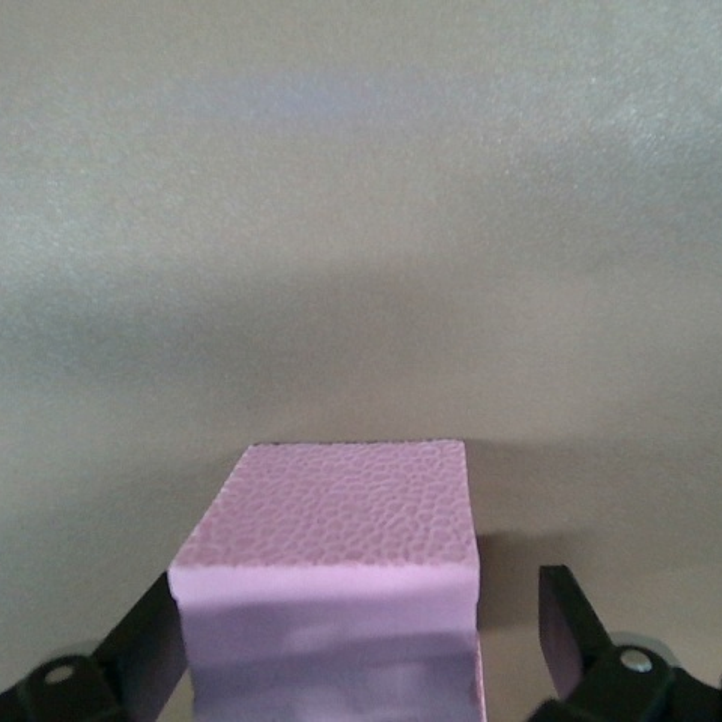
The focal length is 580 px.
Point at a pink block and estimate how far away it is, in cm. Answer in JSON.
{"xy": [325, 575], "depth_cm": 10.9}
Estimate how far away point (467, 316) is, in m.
0.153
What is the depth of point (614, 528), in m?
0.167
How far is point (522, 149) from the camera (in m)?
0.142
